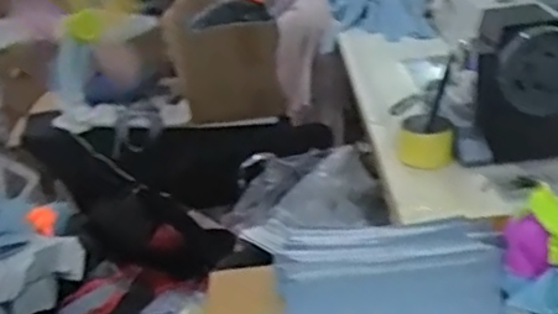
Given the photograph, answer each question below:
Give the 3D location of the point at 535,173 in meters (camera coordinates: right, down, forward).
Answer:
(0.356, 0.024, 0.937)

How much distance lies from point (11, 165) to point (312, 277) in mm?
1411

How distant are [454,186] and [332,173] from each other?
10.34 inches

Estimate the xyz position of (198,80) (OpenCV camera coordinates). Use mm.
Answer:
(-205, -197, 1799)

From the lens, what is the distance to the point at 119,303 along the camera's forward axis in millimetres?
923

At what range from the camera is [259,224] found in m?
1.100

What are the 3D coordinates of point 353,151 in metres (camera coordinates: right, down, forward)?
(0.127, -0.010, 1.174)

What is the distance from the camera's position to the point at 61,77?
1.969 metres

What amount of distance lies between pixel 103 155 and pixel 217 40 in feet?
1.703

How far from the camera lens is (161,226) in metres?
1.152

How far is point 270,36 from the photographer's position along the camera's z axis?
5.861ft

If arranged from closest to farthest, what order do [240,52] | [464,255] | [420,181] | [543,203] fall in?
[543,203] < [464,255] < [420,181] < [240,52]

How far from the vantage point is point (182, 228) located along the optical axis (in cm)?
116.7

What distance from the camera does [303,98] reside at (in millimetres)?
1824

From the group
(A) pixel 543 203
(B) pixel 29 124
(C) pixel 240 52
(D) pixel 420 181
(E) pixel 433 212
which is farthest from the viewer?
(B) pixel 29 124

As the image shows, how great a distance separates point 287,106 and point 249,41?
0.677 ft

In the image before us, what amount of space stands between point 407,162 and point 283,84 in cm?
86.6

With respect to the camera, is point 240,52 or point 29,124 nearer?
point 240,52

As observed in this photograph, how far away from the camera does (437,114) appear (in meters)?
1.006

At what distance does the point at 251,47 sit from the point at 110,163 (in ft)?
1.837

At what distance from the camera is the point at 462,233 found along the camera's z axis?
81.3 centimetres

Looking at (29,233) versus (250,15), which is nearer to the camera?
(29,233)

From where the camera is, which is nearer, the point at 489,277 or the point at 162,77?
the point at 489,277
